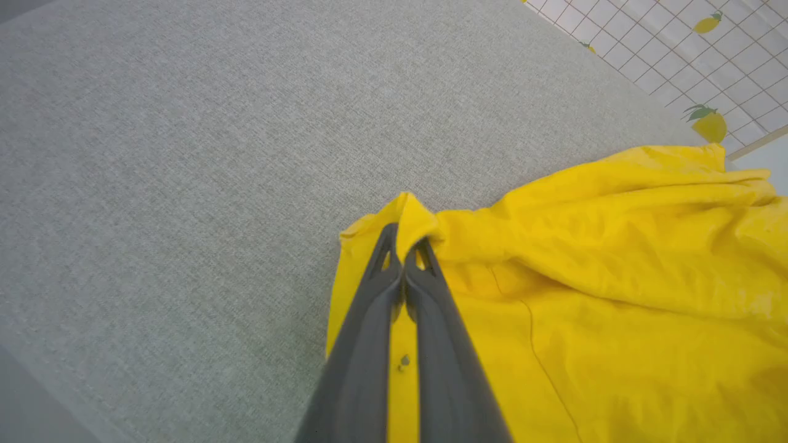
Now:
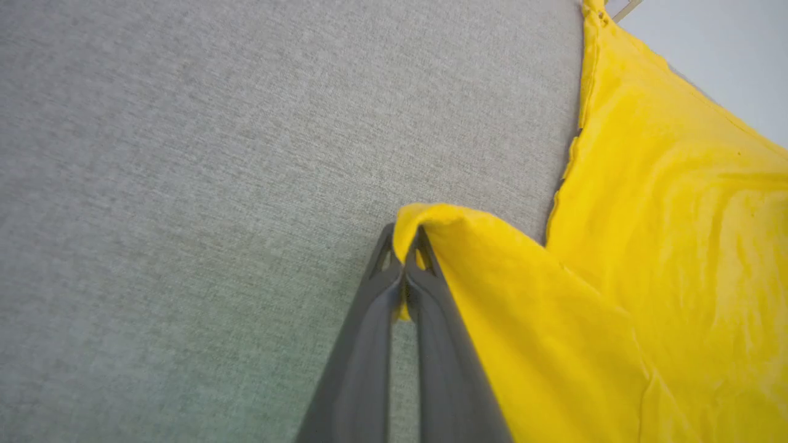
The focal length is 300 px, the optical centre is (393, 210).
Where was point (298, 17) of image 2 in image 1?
[513, 130]
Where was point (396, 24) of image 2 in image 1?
[576, 146]
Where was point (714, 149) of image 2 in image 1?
out of view
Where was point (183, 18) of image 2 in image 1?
[447, 119]
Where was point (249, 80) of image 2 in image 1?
[482, 166]
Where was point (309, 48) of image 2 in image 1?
[520, 152]
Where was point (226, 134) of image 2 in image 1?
[467, 198]
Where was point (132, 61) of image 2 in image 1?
[417, 139]
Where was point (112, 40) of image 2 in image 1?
[407, 124]
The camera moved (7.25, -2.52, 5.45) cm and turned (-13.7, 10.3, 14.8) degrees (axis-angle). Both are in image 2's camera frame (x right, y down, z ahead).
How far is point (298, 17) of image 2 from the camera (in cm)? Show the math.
Same point in image 1: (513, 130)
Lens distortion: small
Without the rotation = (513, 130) rotated by (13.7, -10.3, -14.8) degrees = (429, 29)
Parallax in x = 429 - 298 = 131 px
Pixels from centre = 429 - 393 = 36 px
Depth = (focal length * move right - pixels from centre * move ahead) / parallax = (300 * 7.25 - 36 * 5.45) / 131 = (2175 - 196.2) / 131 = 1978.8 / 131 = 15.1 cm
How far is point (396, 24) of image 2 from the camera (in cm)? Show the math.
Same point in image 1: (576, 146)
Lens distortion: small
Without the rotation = (576, 146) rotated by (13.7, -10.3, -14.8) degrees = (492, 35)
Parallax in x = 492 - 396 = 96 px
Pixels from centre = 492 - 393 = 99 px
Depth = (focal length * move right - pixels from centre * move ahead) / parallax = (300 * 7.25 - 99 * 5.45) / 96 = (2175 - 539.55) / 96 = 1635.45 / 96 = 17.0 cm
